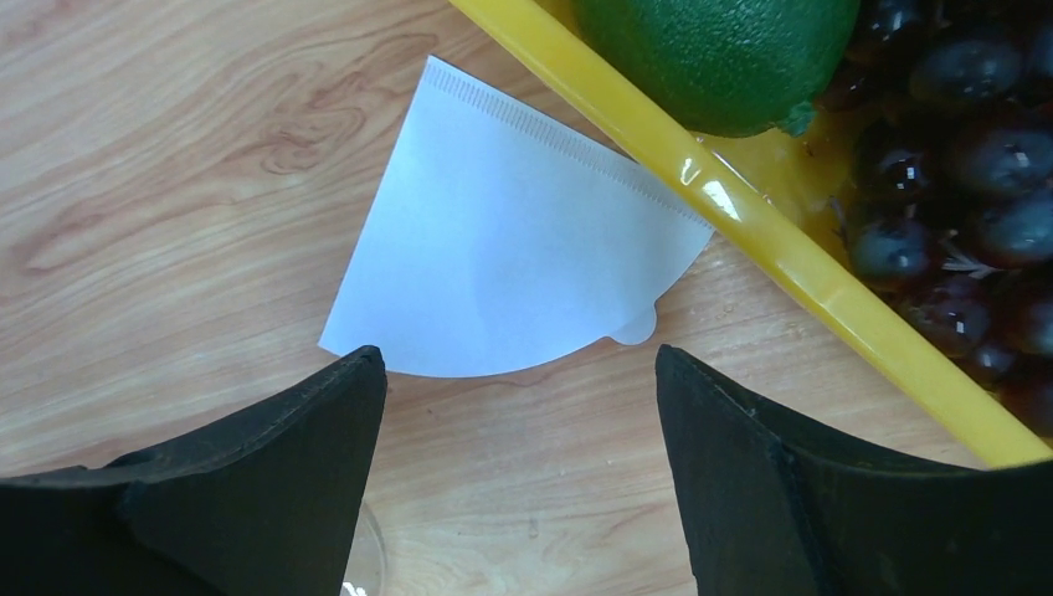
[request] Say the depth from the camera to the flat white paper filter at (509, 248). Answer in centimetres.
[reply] 19.4 centimetres
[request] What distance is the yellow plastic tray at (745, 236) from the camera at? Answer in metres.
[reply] 0.121 metres
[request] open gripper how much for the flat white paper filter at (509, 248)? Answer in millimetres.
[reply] 111 millimetres
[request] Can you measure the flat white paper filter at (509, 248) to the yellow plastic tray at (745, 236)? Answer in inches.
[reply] 3.6 inches
